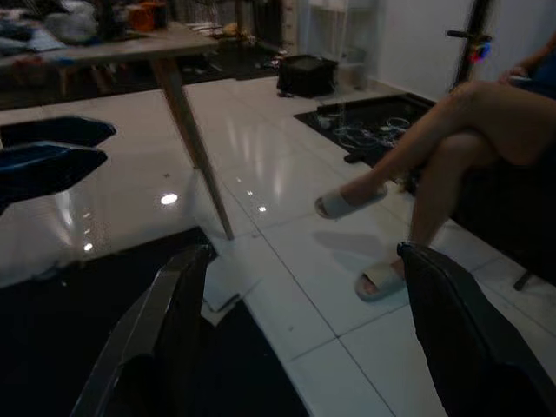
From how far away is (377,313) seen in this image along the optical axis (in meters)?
1.026

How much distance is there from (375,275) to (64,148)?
1.033 metres

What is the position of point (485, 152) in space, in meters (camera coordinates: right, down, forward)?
(0.556, -0.138, 0.946)

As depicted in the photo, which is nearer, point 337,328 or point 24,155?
point 24,155

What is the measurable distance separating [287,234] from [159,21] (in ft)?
2.784

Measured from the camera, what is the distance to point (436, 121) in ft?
3.080

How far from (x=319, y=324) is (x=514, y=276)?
0.650 meters

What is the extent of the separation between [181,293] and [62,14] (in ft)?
4.059

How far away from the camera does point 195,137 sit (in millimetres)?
1120

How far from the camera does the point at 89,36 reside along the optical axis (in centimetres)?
102.6

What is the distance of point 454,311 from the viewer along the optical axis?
7.7cm

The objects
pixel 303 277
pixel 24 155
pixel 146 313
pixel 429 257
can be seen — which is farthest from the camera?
pixel 303 277

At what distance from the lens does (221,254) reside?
1.266 m

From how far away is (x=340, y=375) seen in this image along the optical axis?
878mm

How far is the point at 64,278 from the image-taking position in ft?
4.012

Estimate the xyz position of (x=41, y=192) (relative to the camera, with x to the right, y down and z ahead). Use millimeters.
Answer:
(-136, -6, 201)

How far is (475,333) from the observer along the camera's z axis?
0.071 m

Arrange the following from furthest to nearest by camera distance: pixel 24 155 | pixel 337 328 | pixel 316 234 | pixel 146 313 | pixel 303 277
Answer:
pixel 316 234 → pixel 303 277 → pixel 337 328 → pixel 24 155 → pixel 146 313

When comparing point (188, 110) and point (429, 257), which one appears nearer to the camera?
point (429, 257)

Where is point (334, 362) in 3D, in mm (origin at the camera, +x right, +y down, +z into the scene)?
(145, 409, 906)

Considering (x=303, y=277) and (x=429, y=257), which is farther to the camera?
(x=303, y=277)

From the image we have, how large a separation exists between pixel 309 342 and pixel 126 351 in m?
0.963

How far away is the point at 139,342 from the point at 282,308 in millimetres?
1028
